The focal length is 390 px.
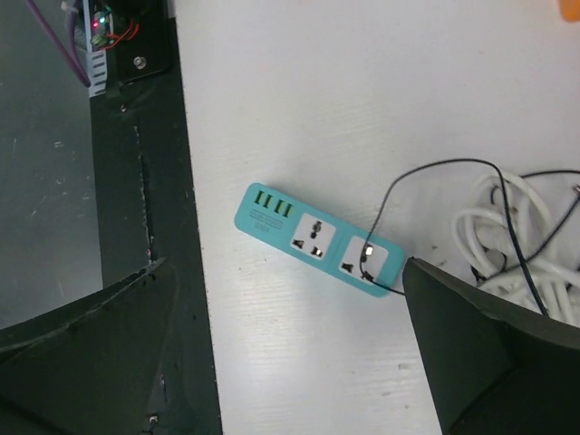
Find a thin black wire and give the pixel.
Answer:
[444, 162]

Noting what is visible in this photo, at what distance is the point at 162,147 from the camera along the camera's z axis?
44.0 cm

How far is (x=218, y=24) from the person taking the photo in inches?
17.06

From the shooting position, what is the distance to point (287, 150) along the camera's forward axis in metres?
0.399

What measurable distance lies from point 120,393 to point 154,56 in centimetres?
42.6

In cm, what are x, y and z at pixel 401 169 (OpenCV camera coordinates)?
(10.5, -4.6, 36.7)

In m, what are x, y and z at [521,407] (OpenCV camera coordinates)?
(0.045, 0.036, 0.074)

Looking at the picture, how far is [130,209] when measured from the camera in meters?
0.443

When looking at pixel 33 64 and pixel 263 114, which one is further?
pixel 33 64

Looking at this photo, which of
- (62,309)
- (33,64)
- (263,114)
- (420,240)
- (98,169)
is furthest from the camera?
(33,64)

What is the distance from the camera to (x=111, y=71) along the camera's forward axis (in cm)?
46.3

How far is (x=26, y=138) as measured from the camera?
0.494 meters

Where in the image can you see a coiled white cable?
(529,249)

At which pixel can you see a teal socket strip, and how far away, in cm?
[317,239], 35.1 cm

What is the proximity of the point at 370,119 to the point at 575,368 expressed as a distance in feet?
1.125

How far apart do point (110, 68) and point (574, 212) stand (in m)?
0.505

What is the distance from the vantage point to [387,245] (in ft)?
1.094

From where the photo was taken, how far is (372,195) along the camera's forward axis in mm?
373

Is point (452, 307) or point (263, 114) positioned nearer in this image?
point (452, 307)

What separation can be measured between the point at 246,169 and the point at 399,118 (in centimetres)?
16.1
